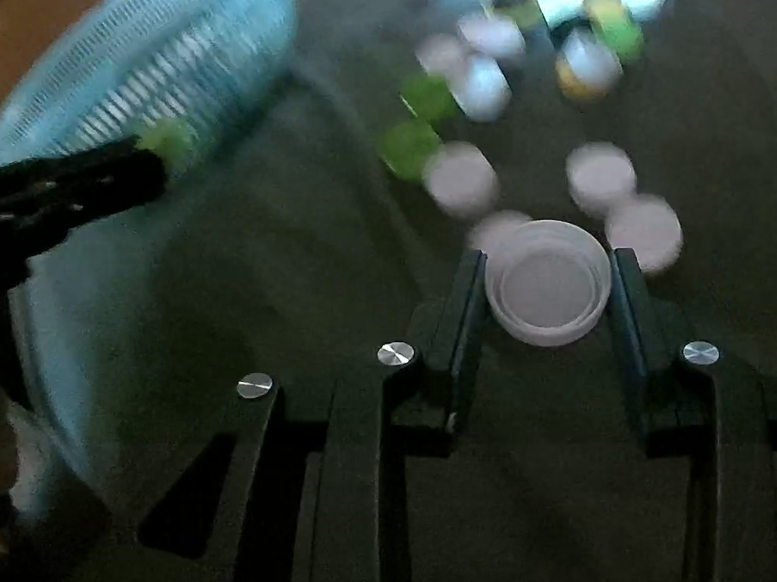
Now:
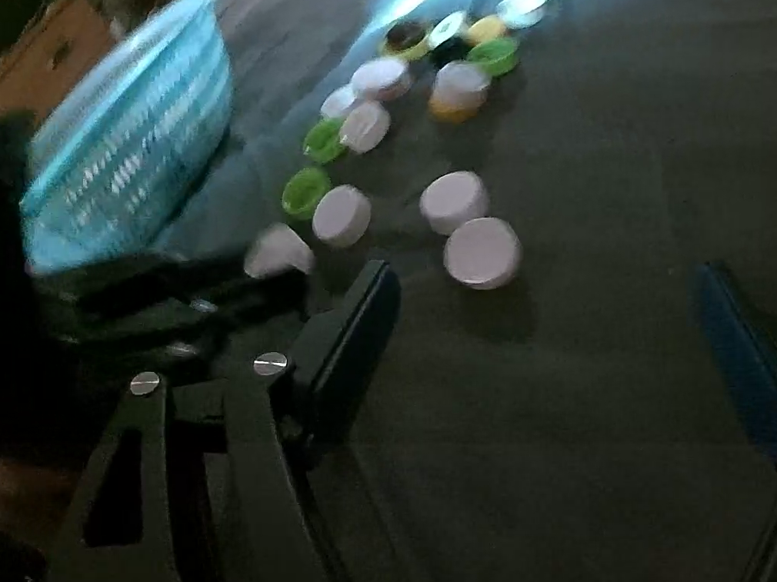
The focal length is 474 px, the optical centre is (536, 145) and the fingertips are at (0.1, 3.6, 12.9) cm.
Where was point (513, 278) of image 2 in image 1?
[677, 261]
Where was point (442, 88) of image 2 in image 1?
[574, 61]
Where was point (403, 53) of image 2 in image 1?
[513, 16]
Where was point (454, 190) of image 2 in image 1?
[605, 166]
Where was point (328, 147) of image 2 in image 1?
[431, 102]
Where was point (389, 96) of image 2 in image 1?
[504, 58]
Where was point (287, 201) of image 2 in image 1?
[386, 155]
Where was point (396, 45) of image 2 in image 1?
[504, 7]
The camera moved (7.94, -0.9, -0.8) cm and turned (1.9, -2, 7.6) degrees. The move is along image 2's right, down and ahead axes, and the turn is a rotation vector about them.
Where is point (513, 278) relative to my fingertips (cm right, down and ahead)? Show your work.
Match in image 1: (677, 261)
Lens distortion: small
With the camera's turn undone = (677, 261) rotated by (-1.9, 2, -7.6) degrees = (712, 258)
Disparity in x = 712 - 513 = 199 px
Pixels from centre = 712 - 536 = 176 px
Depth = (focal length · move right - pixels from centre · move ahead) / disparity = (474 · 7.94 - 176 · (-0.8)) / 199 = (3763.56 - (-140.8)) / 199 = 3904.36 / 199 = 19.6 cm
Right of the camera ≈ -1.0 cm
Down from the camera ≈ 5.7 cm
Offset = (right, down, depth) - fingertips = (-1.0, 5.7, 19.6) - (0.1, 3.6, 12.9) = (-1.1, 2.1, 6.7) cm
Between the fingers? no
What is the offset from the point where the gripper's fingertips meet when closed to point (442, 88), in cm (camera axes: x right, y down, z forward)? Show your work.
Match in image 1: (574, 61)
Lens distortion: small
With the camera's turn undone = (574, 61) rotated by (-1.9, 2, -7.6) degrees = (580, 71)
Disparity in x = 580 - 442 = 138 px
Pixels from centre = 580 - 536 = 44 px
Depth = (focal length · move right - pixels from centre · move ahead) / disparity = (474 · 7.94 - 44 · (-0.8)) / 138 = (3763.56 - (-35.2)) / 138 = 3798.76 / 138 = 27.5 cm
Right of the camera ≈ -5.6 cm
Down from the camera ≈ -3.4 cm
Offset = (right, down, depth) - fingertips = (-5.6, -3.4, 27.5) - (0.1, 3.6, 12.9) = (-5.7, -7.0, 14.6) cm
Between the fingers? no
